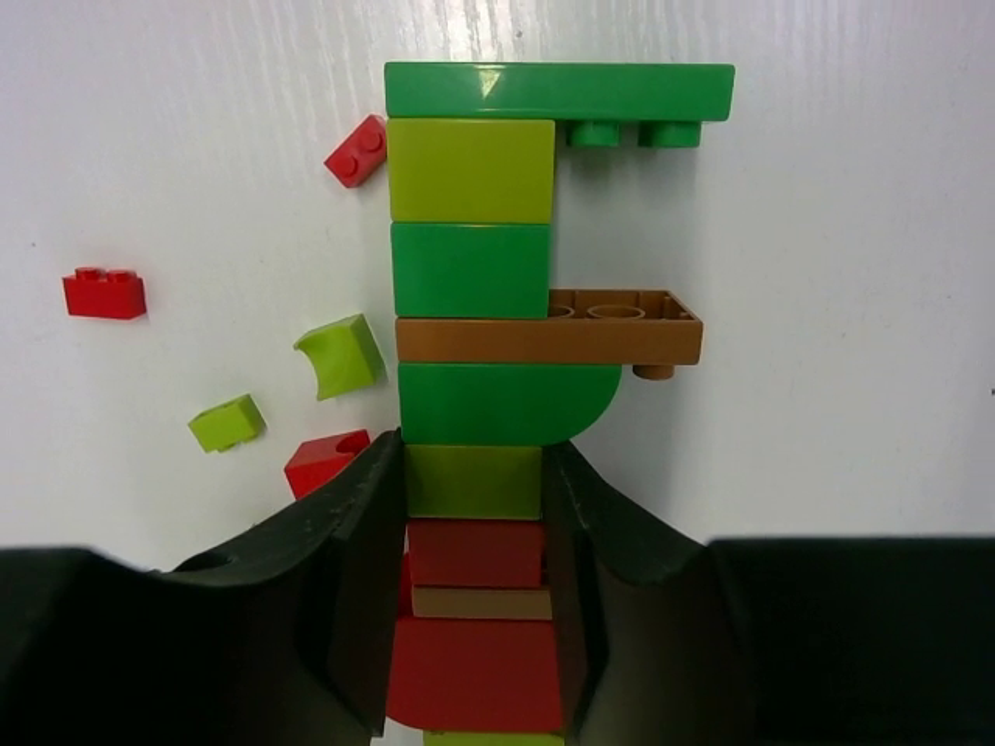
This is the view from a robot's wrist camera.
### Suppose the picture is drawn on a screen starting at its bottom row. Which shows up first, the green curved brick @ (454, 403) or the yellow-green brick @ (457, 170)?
The green curved brick.

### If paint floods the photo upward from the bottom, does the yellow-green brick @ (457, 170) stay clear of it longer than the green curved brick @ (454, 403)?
Yes.

